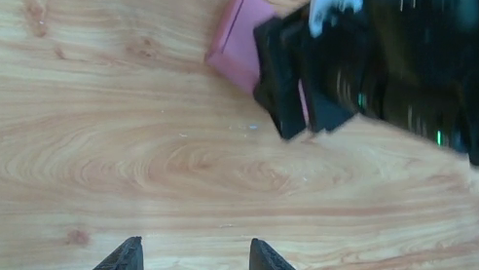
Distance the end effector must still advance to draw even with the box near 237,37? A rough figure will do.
27 centimeters
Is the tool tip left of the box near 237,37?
yes
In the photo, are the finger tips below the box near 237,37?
yes
